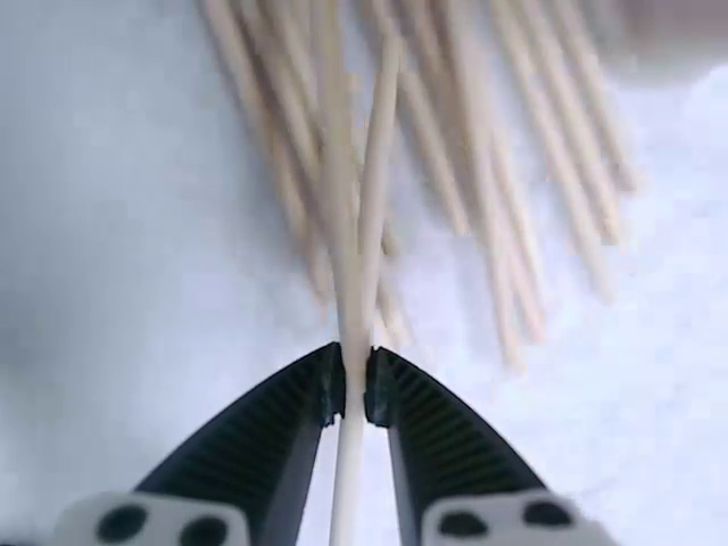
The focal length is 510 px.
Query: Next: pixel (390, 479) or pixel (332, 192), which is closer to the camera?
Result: pixel (332, 192)
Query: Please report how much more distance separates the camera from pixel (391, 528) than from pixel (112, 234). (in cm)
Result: 3.0
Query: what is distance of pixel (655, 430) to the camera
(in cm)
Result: 16.0
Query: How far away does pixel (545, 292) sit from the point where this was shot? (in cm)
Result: 14.5
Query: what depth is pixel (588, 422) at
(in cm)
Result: 15.8
